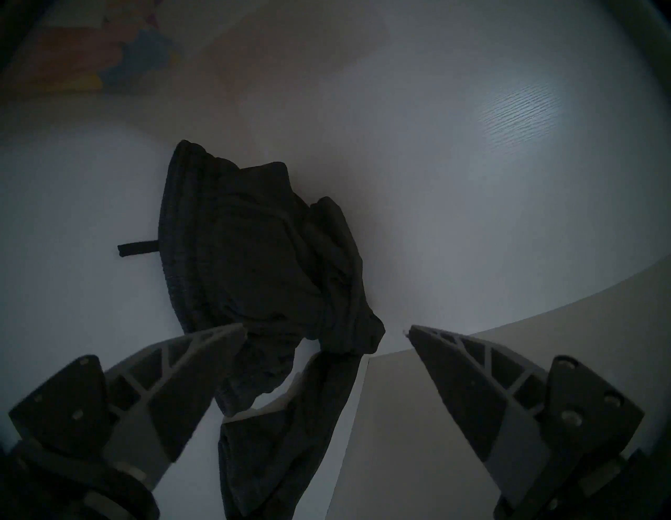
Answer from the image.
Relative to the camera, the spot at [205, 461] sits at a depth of 168 mm.
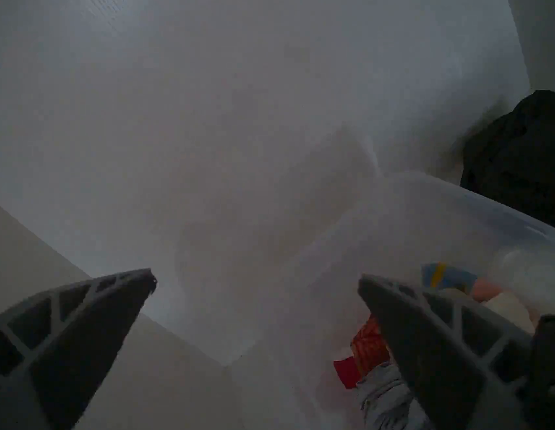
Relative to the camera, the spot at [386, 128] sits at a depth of 577 mm.
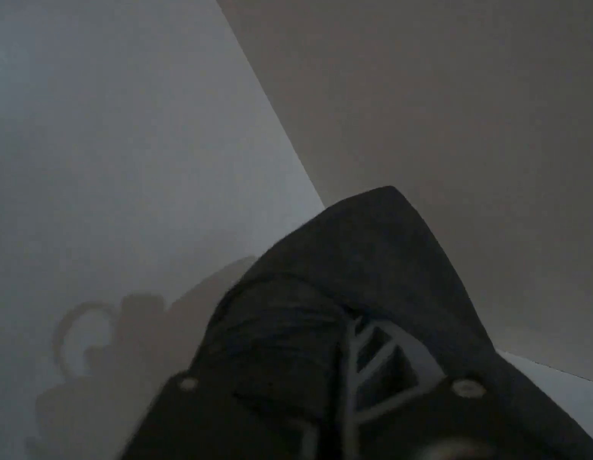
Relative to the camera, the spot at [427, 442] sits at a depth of 60 mm.
